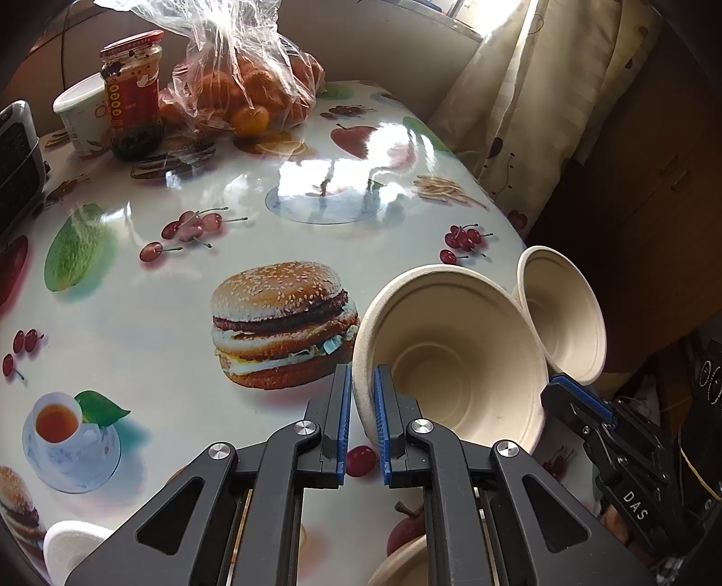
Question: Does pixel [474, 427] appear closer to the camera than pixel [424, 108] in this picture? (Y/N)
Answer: Y

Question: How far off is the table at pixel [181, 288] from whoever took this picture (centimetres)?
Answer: I'd estimate 15.4 centimeters.

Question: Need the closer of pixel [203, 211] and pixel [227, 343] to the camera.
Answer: Pixel [227, 343] is closest.

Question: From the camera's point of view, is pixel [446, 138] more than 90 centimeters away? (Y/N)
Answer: N

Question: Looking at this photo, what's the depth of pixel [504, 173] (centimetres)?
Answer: Roughly 40.2 centimeters from the viewpoint.

